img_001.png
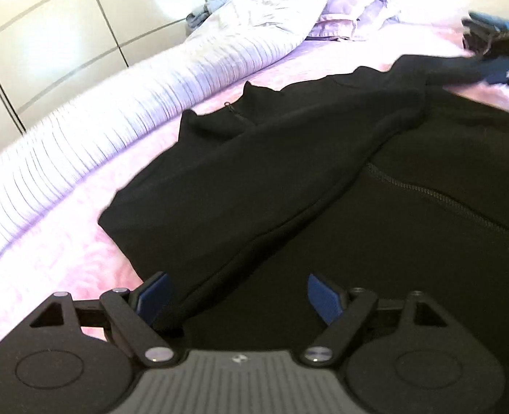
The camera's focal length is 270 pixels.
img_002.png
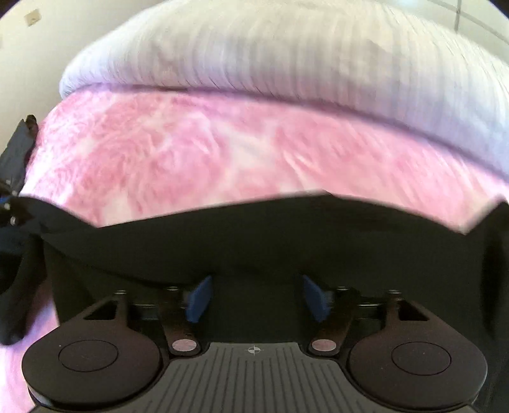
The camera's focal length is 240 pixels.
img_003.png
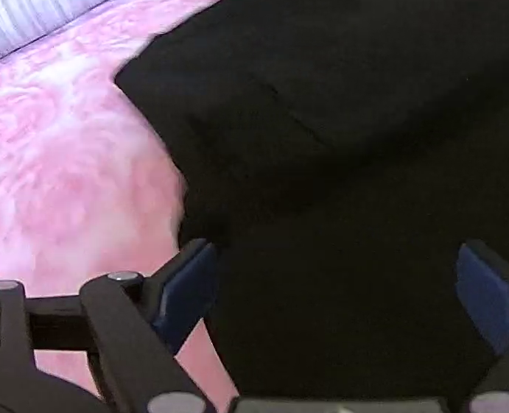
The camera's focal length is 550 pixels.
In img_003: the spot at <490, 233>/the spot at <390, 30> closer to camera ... The spot at <490, 233>
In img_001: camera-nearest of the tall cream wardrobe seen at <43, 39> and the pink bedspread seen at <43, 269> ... The pink bedspread
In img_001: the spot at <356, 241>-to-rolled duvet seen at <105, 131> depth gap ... 25.1 cm
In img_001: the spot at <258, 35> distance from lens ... 62.2 cm
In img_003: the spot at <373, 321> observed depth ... 23.3 cm
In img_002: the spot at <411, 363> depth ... 4.3 cm
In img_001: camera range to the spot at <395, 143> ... 26.5 cm
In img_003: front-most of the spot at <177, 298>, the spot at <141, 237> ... The spot at <177, 298>
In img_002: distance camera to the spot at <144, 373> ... 4.3 cm
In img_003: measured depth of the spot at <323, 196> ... 29.4 cm
